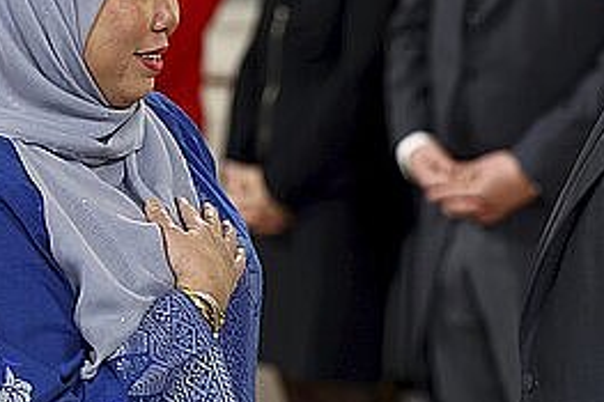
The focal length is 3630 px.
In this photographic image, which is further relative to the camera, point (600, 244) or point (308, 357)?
point (308, 357)

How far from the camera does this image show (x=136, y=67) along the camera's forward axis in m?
3.35

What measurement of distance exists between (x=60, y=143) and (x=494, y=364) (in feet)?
8.01

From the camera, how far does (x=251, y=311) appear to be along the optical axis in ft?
11.7

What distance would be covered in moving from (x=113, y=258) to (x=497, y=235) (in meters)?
2.32

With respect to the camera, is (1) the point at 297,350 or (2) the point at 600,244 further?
(1) the point at 297,350

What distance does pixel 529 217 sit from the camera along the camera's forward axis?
5.50m

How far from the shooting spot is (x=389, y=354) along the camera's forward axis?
6121 mm

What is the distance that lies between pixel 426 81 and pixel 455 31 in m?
0.14

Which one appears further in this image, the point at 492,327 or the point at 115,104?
the point at 492,327

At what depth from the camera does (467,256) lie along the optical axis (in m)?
5.57

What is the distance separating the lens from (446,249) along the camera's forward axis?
564cm

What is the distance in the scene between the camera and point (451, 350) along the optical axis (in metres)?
5.70

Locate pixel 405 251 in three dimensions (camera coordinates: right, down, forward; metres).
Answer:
(0.17, 0.08, 6.05)

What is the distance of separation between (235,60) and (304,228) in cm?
202

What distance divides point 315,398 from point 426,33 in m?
0.67

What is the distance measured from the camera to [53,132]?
3.28m

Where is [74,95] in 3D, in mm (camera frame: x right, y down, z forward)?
(-207, -96, 3308)

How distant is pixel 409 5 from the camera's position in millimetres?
5785

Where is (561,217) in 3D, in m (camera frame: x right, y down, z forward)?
(0.24, 0.01, 3.36)

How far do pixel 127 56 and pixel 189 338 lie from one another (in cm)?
27
